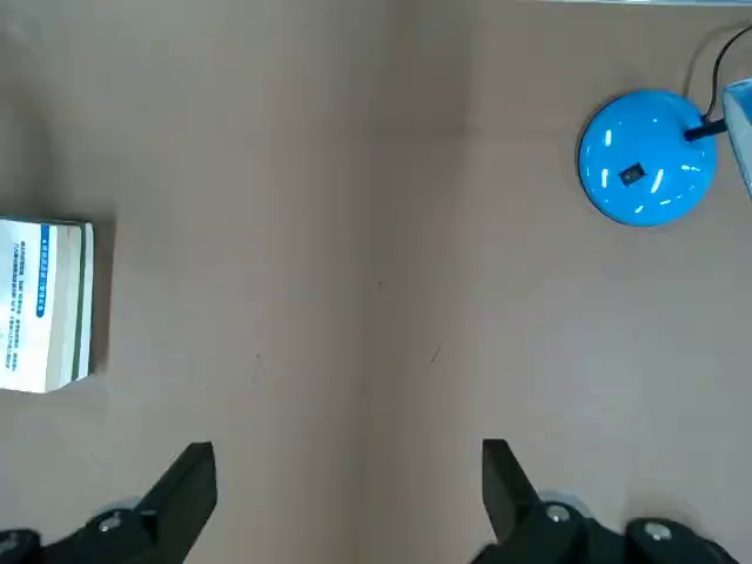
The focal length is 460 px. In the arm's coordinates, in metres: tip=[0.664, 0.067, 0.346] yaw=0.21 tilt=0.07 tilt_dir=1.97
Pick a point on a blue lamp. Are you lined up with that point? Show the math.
Blue lamp: pixel (646, 165)
Spot straight below the gripper: (375, 320)
Gap right in the picture ≈ 0.277 m
Gap up in the picture ≈ 0.158 m
Picture right, in the arm's axes = (cos(yaw), sin(yaw)) = (cos(0.21), sin(0.21)) = (0.978, 0.208)
Picture up, in the arm's axes = (-sin(yaw), cos(yaw)) = (-0.208, 0.978)
Move = gap right × picture right + gap up × picture up = 0.277 × (0.978, 0.208) + 0.158 × (-0.208, 0.978) = (0.238, 0.212) m
Goal = tip + move = (0.664, 0.067) + (0.238, 0.212) = (0.902, 0.279) m
Distance to move = √(0.238² + 0.212²) = 0.319 m
Lined up (within 0.02 m)? 0.319 ≥ 0.02, so no
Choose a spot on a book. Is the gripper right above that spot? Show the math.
Book: pixel (45, 255)
Spot straight below the gripper: (375, 320)
Gap right in the picture ≈ -0.322 m
Gap up in the picture ≈ 0.074 m
Picture right, in the arm's axes = (cos(yaw), sin(yaw)) = (cos(0.21), sin(0.21)) = (0.978, 0.208)
Picture up, in the arm's axes = (-sin(yaw), cos(yaw)) = (-0.208, 0.978)
Move = gap right × picture right + gap up × picture up = -0.322 × (0.978, 0.208) + 0.074 × (-0.208, 0.978) = (-0.330, 0.005) m
Goal = tip + move = (0.664, 0.067) + (-0.330, 0.005) = (0.334, 0.072) m
Distance to move = √((-0.330)² + 0.005²) = 0.330 m
Lined up (within 0.02 m)? 0.330 ≥ 0.02, so no
